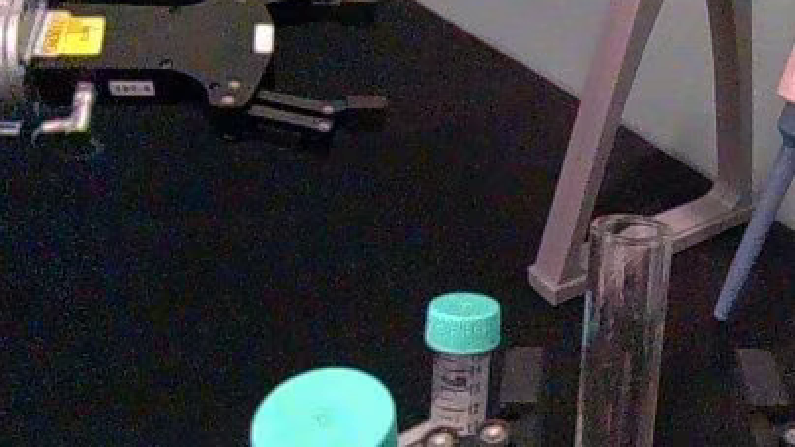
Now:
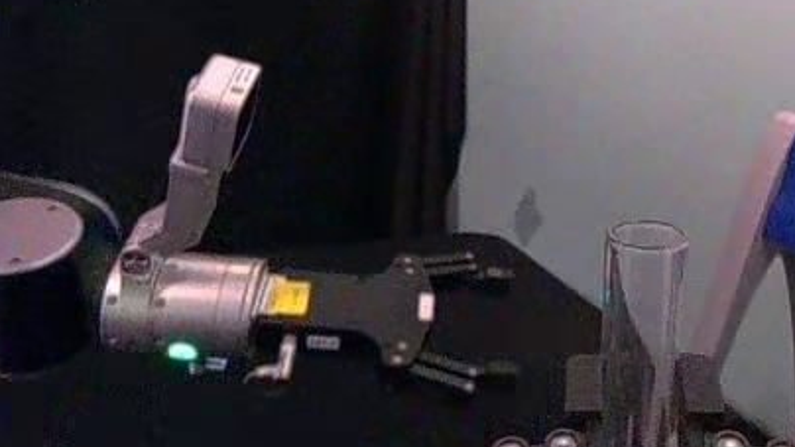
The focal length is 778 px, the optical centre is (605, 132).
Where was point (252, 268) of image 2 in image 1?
[13, 0]
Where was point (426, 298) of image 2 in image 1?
[263, 29]
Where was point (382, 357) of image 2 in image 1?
[209, 99]
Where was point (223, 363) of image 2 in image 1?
[17, 126]
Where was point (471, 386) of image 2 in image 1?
[327, 125]
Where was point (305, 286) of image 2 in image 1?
[98, 21]
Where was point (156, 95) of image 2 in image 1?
out of view
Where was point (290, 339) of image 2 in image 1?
[85, 87]
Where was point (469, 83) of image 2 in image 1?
out of view
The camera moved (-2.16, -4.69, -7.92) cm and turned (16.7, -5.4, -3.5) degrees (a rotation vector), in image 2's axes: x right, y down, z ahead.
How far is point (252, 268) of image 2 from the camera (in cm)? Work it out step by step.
Match in image 1: (13, 0)
Lens distortion: small
With the camera's turn undone = (13, 0) rotated by (-16.7, 5.4, 3.5) degrees = (129, 198)
Shift in x = 129 - 252 = -123 px
Pixels from centre = 129 - 605 = -476 px
Depth = (focal length * move right - pixels from centre * move ahead) / shift = (778 * (-2.16) - (-476) * (-7.92)) / (-123) = (-1680.48 - 3769.92) / (-123) = -5450.4 / (-123) = 44.3 cm
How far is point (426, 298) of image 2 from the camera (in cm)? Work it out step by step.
Match in image 1: (263, 29)
Lens distortion: small
With the camera's turn undone = (263, 29) rotated by (-16.7, 5.4, 3.5) degrees = (347, 239)
Shift in x = 347 - 426 = -79 px
Pixels from centre = 347 - 605 = -258 px
Depth = (focal length * move right - pixels from centre * move ahead) / shift = (778 * (-2.16) - (-258) * (-7.92)) / (-79) = (-1680.48 - 2043.36) / (-79) = -3723.84 / (-79) = 47.1 cm
